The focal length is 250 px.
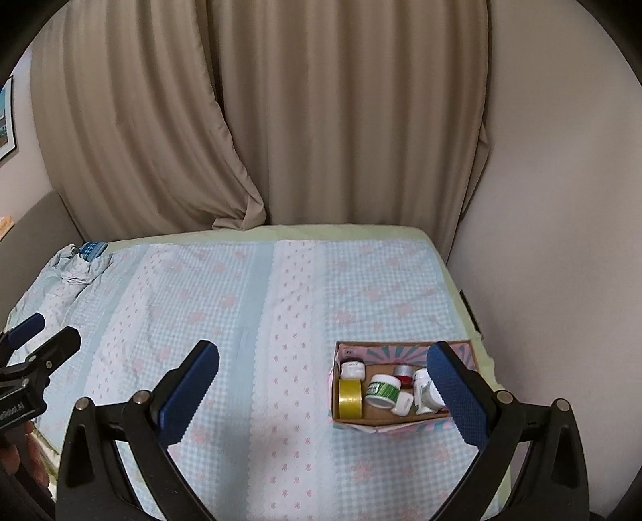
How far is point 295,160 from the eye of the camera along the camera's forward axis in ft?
2.737

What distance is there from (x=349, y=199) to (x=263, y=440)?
0.880 m

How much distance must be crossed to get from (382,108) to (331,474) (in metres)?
1.048

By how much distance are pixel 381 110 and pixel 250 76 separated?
0.474 metres

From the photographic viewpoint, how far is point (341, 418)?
38.9cm

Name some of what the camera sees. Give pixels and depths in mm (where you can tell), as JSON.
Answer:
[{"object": "open pink-and-teal cardboard box", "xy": [405, 423], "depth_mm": 368}, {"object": "smaller white jar", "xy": [353, 370], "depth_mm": 478}, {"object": "plain wall", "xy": [562, 200]}, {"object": "light blue checked cover", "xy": [241, 321], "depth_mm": 630}, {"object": "green label", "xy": [383, 390], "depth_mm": 431}]

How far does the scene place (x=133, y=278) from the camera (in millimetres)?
747

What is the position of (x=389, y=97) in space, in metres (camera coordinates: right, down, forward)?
(0.237, -0.613, 0.669)

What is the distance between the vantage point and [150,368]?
1.667 ft

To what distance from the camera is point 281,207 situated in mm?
950

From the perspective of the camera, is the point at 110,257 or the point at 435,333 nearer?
the point at 435,333

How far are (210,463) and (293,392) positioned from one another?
256mm

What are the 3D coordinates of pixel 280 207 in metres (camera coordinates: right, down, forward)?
(-0.161, -0.266, 0.947)

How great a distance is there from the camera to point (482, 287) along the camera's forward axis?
75.4 cm

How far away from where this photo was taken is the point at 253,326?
0.621 m

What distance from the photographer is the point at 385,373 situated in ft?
1.684

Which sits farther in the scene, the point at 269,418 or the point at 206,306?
the point at 206,306

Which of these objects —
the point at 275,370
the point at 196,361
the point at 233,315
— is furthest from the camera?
the point at 233,315
